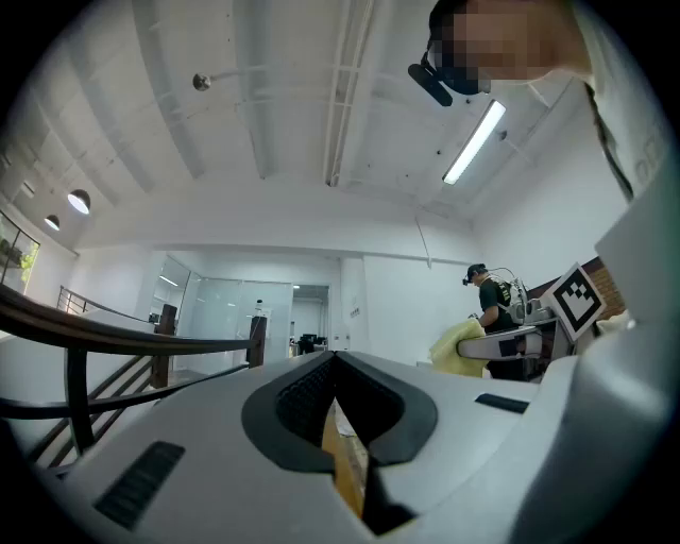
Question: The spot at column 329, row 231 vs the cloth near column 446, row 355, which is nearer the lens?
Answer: the cloth near column 446, row 355

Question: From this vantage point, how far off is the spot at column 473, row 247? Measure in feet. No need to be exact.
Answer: 9 feet

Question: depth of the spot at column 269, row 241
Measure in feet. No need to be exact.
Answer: 7 feet

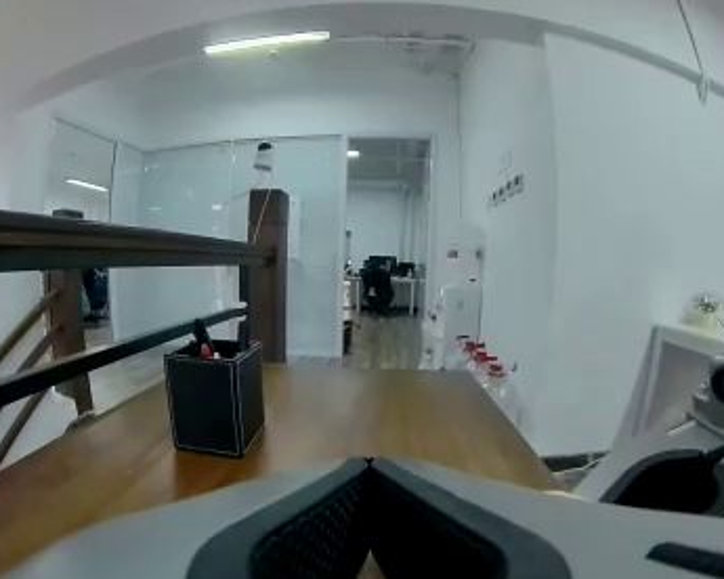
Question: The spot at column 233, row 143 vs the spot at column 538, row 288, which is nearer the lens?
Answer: the spot at column 538, row 288

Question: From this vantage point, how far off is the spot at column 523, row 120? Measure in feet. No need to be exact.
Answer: 5 feet

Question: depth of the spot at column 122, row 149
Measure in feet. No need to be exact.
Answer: 10 feet

